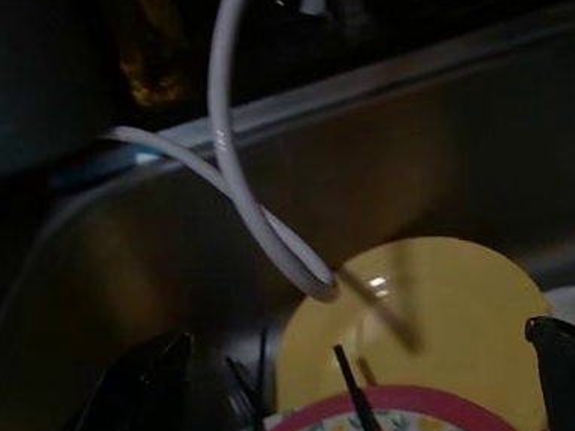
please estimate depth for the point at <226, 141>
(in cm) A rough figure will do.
32

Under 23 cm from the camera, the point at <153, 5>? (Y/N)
N.

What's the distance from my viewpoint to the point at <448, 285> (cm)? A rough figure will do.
45

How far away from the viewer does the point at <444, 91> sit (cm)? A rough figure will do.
45

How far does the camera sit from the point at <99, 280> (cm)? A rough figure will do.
44

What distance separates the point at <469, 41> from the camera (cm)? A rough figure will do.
45

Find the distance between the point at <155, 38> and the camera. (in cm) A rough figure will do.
47

